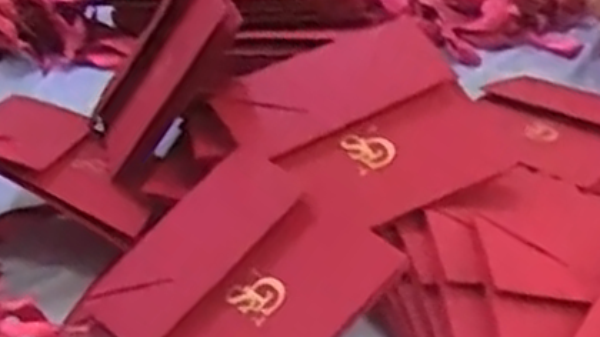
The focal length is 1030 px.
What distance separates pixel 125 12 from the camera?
3.426ft

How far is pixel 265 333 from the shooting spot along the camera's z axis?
56.4cm

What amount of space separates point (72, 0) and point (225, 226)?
1.636 feet

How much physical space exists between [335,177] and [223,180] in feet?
0.221

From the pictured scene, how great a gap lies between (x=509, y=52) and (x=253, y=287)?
0.489 meters

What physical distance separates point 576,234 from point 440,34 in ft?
1.358

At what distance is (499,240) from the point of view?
60.5 cm

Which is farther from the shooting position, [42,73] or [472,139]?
[42,73]

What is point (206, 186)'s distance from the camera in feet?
2.077

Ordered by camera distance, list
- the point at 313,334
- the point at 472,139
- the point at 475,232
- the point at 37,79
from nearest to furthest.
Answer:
the point at 313,334
the point at 475,232
the point at 472,139
the point at 37,79

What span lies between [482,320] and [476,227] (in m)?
0.070

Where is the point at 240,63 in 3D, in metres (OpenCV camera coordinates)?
(-0.042, -0.073, 0.721)

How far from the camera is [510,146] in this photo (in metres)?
0.719

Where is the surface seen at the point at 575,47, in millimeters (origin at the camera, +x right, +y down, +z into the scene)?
(250, -109, 986)

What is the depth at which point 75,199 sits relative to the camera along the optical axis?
0.670m

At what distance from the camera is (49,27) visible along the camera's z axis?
3.310 ft

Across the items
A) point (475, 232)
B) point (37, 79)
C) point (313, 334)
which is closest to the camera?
point (313, 334)

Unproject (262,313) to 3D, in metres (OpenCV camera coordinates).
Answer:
(-0.021, 0.081, 0.571)

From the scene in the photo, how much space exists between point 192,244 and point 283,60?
17.6cm

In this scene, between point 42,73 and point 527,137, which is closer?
point 527,137

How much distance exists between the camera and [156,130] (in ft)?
2.300

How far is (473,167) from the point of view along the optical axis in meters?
0.682

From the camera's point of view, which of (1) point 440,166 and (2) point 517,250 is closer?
(2) point 517,250
